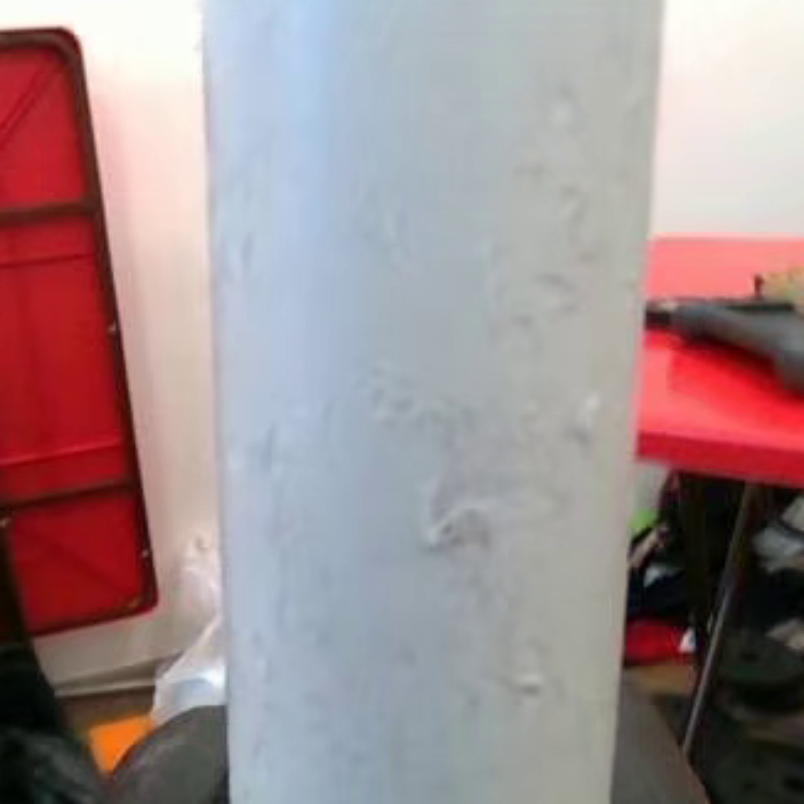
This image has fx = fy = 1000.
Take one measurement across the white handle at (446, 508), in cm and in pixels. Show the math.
Actual size ≈ 2.4 cm
Edge pixels: (220, 508), (627, 508)
Size in pixels = 627 − 220 = 407 px
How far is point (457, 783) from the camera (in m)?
0.057
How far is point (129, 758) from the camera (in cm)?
7.3
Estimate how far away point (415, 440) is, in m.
0.053
